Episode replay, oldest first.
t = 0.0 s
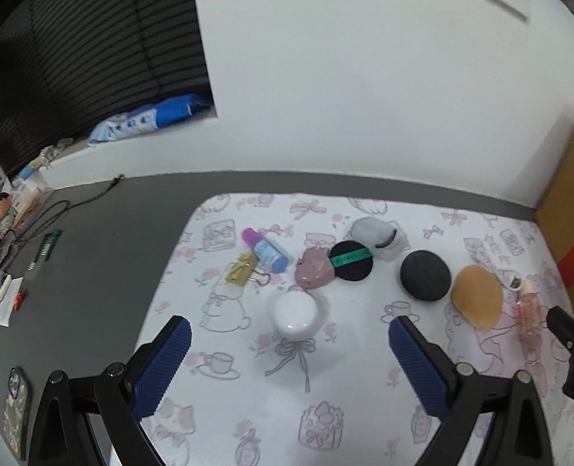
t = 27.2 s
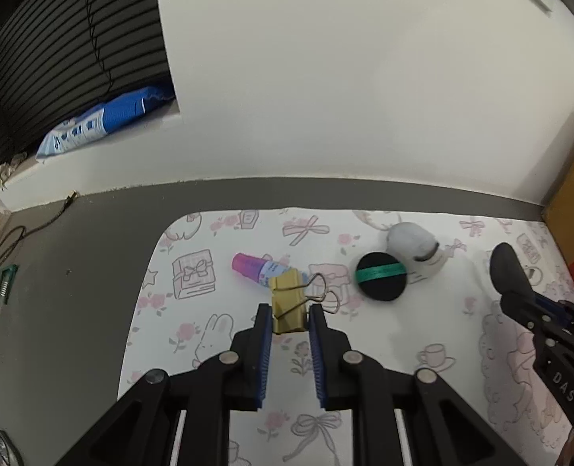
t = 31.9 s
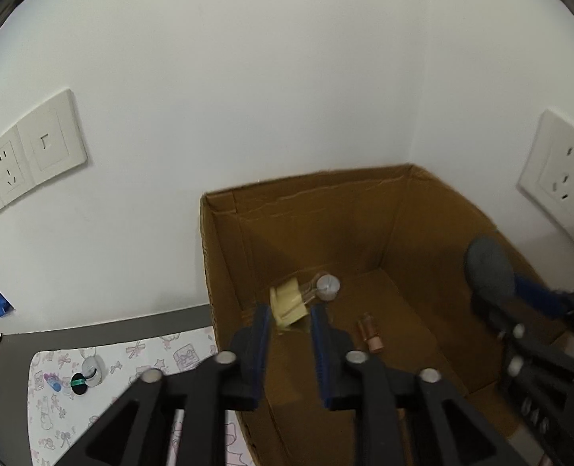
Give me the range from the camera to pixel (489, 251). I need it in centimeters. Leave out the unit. 12.2
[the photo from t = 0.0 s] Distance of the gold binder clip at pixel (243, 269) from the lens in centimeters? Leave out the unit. 22.4
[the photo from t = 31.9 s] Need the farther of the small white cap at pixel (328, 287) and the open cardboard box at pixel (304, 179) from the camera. small white cap
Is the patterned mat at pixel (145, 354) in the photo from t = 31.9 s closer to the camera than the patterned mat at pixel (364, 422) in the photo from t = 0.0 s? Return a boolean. False
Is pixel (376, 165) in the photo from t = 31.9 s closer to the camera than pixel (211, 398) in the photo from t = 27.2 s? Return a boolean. False
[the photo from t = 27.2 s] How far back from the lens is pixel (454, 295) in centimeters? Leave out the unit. 16.7
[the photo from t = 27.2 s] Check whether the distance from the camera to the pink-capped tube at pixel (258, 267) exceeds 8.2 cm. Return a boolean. True
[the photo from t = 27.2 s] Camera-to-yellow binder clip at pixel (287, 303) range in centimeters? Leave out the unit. 12.3
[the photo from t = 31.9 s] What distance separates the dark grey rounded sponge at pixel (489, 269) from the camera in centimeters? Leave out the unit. 12.0
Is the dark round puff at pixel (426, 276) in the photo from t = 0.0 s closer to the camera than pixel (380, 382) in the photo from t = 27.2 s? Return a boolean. False
